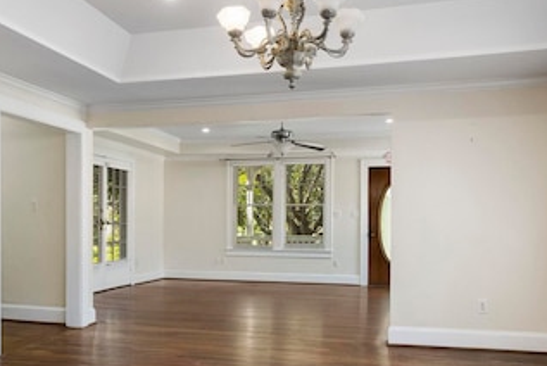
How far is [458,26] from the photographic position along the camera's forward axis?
4.09 m

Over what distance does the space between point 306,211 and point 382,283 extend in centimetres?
192

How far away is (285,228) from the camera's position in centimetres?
968

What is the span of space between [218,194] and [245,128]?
74.2 inches

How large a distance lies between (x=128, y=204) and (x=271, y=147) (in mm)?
2760

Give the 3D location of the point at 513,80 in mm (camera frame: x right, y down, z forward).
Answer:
(2087, -865, 4718)

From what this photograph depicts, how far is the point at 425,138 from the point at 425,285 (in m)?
1.37

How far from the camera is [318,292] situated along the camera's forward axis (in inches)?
326

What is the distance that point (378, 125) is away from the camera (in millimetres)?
8621

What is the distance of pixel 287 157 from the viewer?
9.64 meters

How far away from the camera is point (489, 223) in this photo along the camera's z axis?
4752 millimetres

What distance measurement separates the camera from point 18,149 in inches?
237

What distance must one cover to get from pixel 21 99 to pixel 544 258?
494 cm

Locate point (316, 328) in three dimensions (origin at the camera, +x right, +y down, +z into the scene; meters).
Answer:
(0.47, 1.62, 5.52)

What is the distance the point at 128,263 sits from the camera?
8756mm

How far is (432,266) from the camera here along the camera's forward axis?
482cm

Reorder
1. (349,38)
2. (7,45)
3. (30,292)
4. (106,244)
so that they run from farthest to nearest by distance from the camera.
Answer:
(106,244) → (30,292) → (7,45) → (349,38)

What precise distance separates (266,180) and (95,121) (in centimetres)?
454

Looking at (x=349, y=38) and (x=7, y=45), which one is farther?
(x=7, y=45)

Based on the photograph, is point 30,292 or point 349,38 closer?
point 349,38

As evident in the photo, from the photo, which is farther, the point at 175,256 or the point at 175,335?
the point at 175,256

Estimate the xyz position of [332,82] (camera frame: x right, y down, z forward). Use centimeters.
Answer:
(51, -87, 474)

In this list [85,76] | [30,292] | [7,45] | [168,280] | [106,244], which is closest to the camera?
[7,45]
